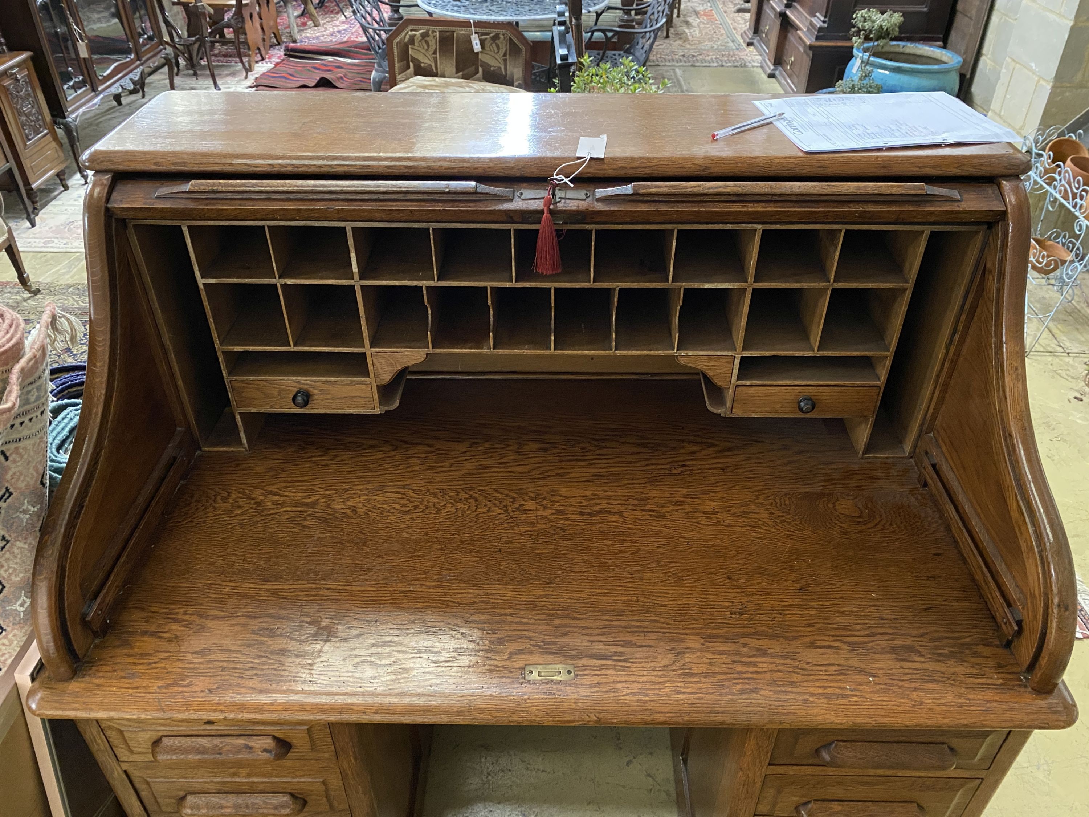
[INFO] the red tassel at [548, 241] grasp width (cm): 2.7
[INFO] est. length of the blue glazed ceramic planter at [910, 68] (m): 0.388
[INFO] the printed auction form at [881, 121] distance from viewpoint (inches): 56.7
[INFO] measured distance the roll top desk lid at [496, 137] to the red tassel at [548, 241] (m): 0.173
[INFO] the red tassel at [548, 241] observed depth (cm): 134.9
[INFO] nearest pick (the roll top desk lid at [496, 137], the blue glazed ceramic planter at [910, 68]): roll top desk lid
